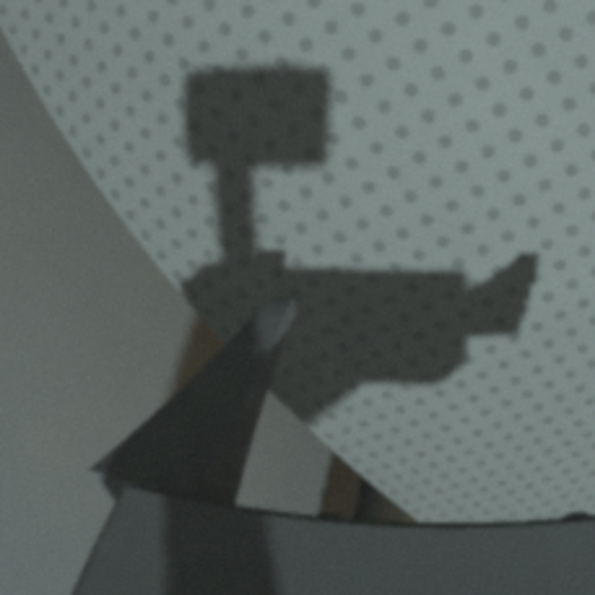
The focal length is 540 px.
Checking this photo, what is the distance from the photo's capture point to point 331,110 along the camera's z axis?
0.175 meters

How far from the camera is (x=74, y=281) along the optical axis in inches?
17.44

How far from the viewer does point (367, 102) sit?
0.557ft

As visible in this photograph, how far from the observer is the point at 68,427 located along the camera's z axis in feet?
1.267

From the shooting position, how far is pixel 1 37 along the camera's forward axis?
44.3cm

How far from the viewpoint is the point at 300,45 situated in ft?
0.543

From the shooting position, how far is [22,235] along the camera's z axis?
41.4 centimetres

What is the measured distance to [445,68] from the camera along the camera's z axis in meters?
0.156
